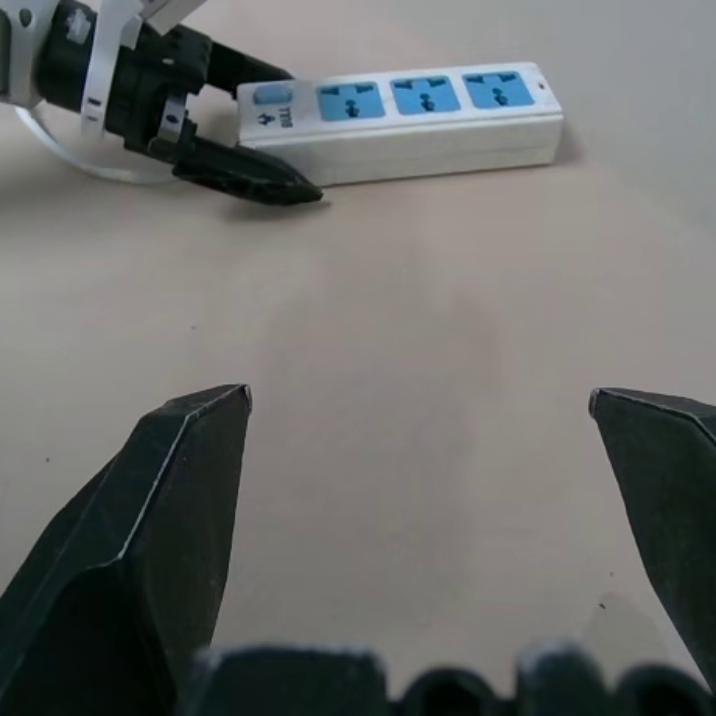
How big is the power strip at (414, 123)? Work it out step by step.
Real span ≈ 17.2 cm
Edge pixels: (238, 139), (561, 110)
Span in the image = √((561 - 238)² + (139 - 110)²) = 324 px
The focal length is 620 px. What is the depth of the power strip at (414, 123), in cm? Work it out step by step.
Depth = focal length · real span / span in the image = 620 · 17.2 / 324 = 32.9 cm
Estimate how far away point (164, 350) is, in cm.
26.4
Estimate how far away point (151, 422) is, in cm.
7.5
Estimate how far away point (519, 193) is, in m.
0.329
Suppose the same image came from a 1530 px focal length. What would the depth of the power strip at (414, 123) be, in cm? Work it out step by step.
Depth = focal length · real span / span in the image = 1530 · 17.2 / 324 = 81.2 cm
